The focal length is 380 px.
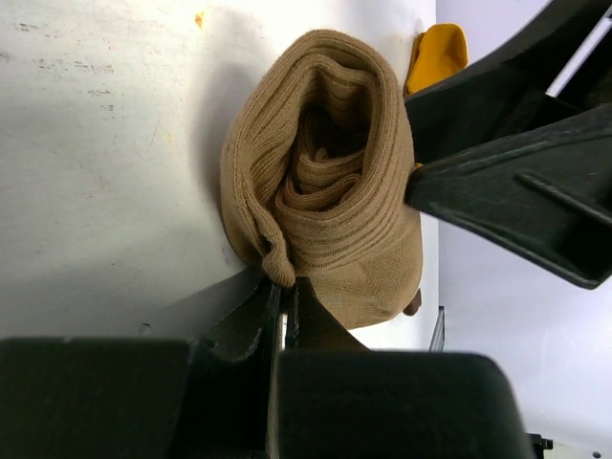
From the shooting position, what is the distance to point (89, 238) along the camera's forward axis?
0.085m

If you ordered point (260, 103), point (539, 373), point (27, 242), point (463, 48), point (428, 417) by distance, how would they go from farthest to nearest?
1. point (539, 373)
2. point (463, 48)
3. point (260, 103)
4. point (27, 242)
5. point (428, 417)

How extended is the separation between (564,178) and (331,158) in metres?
0.075

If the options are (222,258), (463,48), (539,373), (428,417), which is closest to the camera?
(428,417)

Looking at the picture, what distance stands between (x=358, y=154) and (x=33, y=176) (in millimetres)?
84

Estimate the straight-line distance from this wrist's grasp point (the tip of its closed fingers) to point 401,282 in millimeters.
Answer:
45

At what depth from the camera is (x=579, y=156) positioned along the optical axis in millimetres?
114

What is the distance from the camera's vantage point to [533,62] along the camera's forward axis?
0.155m

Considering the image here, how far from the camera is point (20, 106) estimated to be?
71 mm

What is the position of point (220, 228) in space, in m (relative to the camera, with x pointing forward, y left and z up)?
(0.125, 0.028, 0.001)

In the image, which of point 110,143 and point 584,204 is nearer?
point 110,143

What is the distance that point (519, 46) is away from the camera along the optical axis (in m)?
0.156

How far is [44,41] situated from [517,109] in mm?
176

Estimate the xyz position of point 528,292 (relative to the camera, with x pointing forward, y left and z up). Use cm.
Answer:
(62.2, -37.5, -10.1)

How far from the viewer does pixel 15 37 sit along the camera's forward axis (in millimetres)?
70

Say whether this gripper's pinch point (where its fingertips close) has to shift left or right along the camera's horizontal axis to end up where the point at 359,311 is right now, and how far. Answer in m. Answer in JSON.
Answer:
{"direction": "right", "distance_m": 0.029}

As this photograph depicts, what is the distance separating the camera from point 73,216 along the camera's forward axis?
81mm

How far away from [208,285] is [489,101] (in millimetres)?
141

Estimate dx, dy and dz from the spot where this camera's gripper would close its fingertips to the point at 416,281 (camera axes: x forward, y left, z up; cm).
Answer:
(0.6, -5.2, -0.3)

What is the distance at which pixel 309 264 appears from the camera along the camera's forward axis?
0.121 metres

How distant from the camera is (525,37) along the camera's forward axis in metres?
0.158

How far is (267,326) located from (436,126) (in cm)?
12.5

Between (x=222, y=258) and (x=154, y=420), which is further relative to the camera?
(x=222, y=258)

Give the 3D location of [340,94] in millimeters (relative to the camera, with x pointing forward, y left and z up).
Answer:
(112, -11, 41)

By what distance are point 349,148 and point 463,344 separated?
0.692 meters

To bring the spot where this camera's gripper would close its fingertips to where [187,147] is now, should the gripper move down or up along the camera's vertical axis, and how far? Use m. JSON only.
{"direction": "up", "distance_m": 0.043}

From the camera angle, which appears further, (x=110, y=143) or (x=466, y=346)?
(x=466, y=346)
